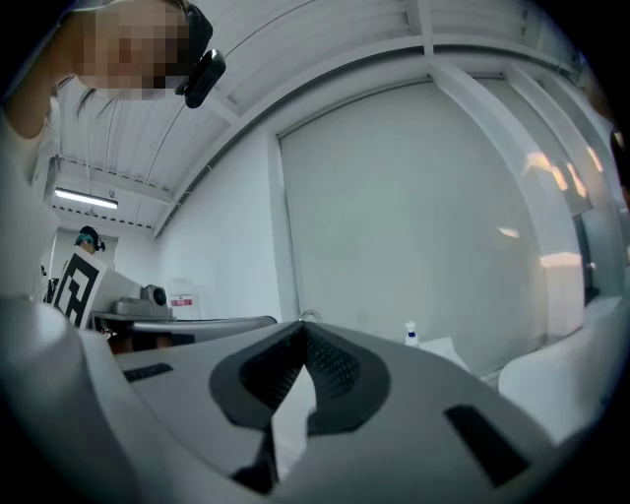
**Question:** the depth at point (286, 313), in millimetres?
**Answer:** 777 millimeters

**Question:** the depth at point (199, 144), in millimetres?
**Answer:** 1185 millimeters

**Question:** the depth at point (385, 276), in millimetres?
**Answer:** 669 millimeters

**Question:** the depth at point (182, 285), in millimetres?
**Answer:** 1086 millimeters

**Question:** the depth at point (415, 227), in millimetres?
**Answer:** 626 millimeters

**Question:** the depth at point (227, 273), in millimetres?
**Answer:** 1011 millimeters

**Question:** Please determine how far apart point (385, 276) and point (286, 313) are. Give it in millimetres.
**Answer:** 553 millimeters

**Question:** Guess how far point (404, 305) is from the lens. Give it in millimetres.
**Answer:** 610 millimeters

